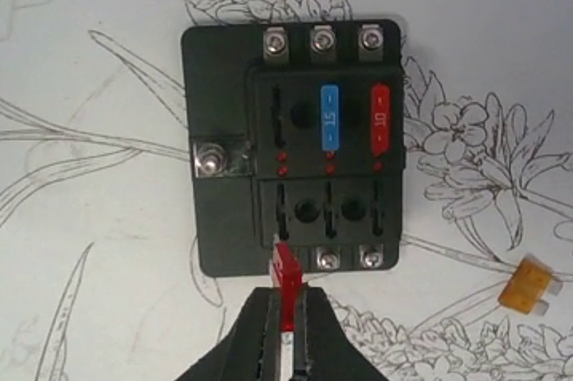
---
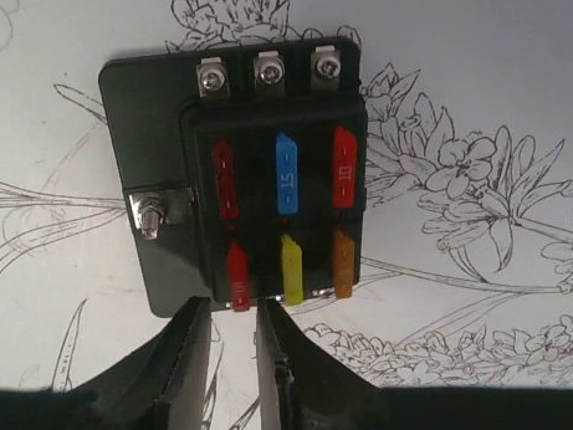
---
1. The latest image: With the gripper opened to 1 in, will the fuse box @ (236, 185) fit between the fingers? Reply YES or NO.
NO
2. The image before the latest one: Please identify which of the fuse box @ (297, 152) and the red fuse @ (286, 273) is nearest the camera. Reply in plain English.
The red fuse, by the look of it.
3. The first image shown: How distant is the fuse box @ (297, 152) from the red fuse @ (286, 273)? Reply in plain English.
My estimate is 2.5 in.
